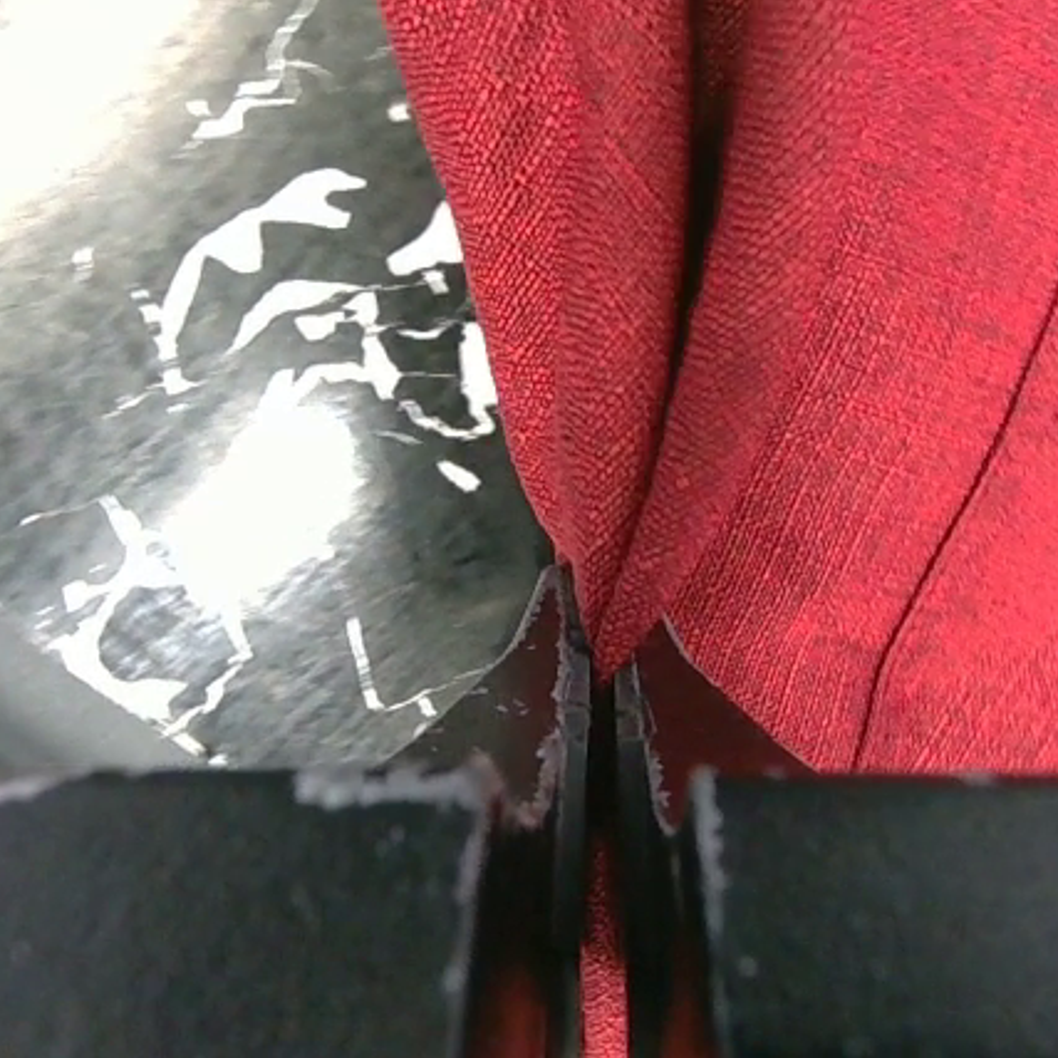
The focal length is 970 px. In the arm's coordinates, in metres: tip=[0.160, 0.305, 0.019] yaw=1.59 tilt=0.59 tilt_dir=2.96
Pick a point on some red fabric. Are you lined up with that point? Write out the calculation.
Red fabric: at (1009, 467)
Where the gripper would land: (597, 583)
Error right in the image ≈ 0.065 m
Error up in the image ≈ 0.019 m
Image right, in the arm's axes = (cos(yaw), sin(yaw)) = (cos(1.59), sin(1.59)) = (-0.019, 1.000)
Image up, in the arm's axes = (-sin(yaw), cos(yaw)) = (-1.000, -0.019)
Move = error right × image right + error up × image up = 0.065 × (-0.019, 1.000) + 0.019 × (-1.000, -0.019) = (-0.020, 0.065) m
Target = tip + move = (0.160, 0.305) + (-0.020, 0.065) = (0.140, 0.370) m
Length of the move = √((-0.020)² + 0.065²) = 0.068 m
Lined up (within 0.02 m)? 0.068 ≥ 0.02, so no
